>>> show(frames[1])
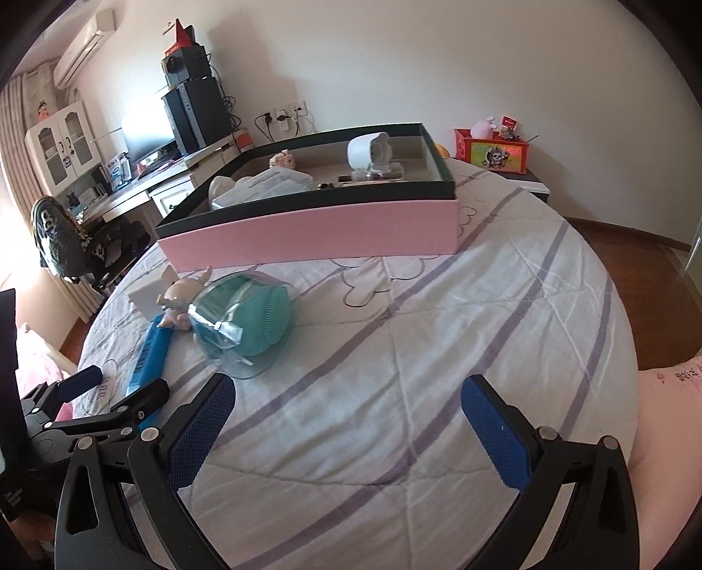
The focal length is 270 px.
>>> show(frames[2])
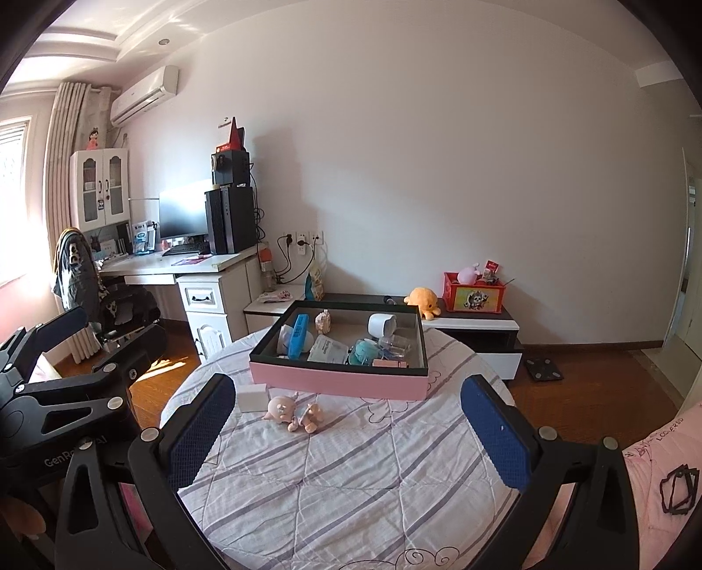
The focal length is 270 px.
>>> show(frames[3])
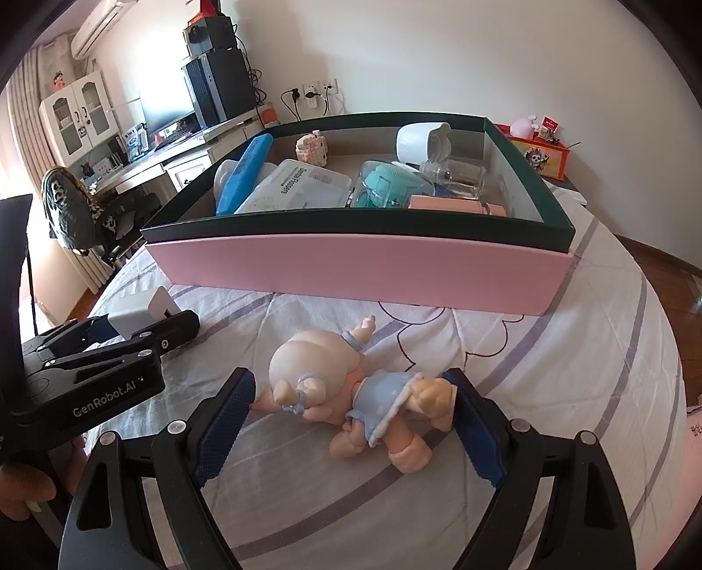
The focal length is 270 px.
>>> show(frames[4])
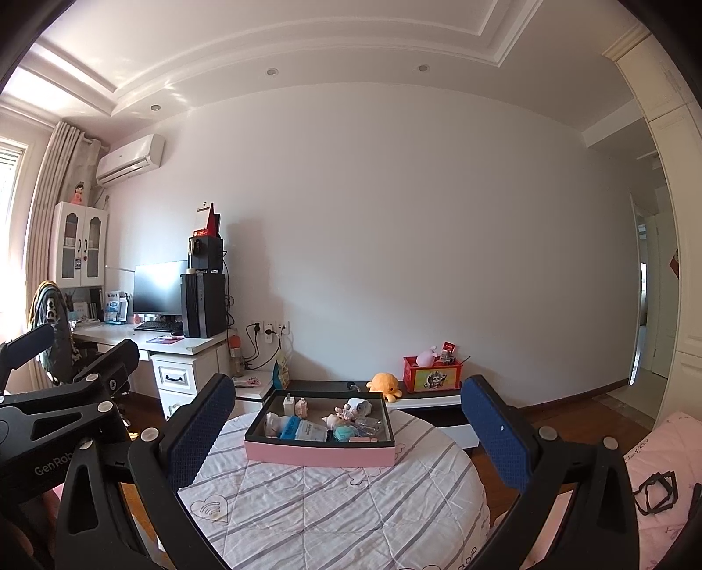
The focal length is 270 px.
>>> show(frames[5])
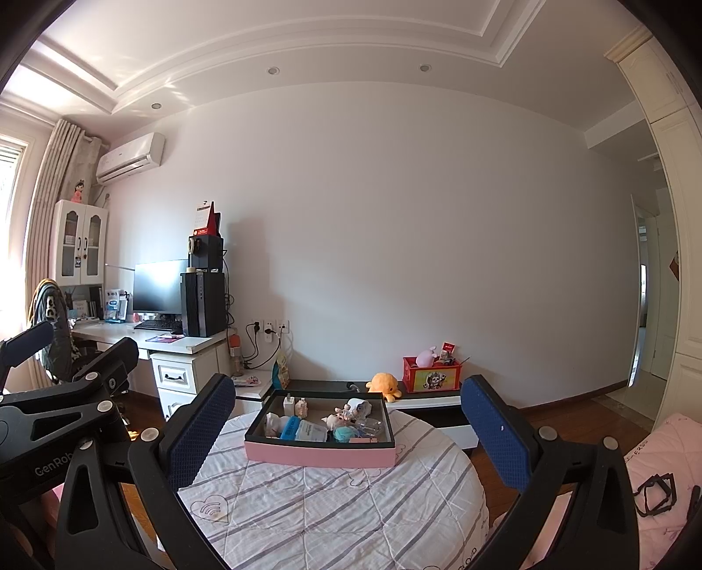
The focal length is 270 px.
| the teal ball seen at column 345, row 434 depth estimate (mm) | 503 |
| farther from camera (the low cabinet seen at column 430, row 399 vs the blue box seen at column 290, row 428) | low cabinet |
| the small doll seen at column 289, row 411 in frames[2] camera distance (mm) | 338 |
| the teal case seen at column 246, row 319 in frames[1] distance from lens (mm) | 134 |
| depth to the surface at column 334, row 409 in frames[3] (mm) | 93 |
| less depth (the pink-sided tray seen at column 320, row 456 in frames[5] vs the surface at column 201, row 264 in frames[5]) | pink-sided tray seen at column 320, row 456 in frames[5] |
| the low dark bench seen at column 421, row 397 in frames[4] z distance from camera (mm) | 1421 |
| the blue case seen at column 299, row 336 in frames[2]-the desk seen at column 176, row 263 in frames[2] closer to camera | blue case |
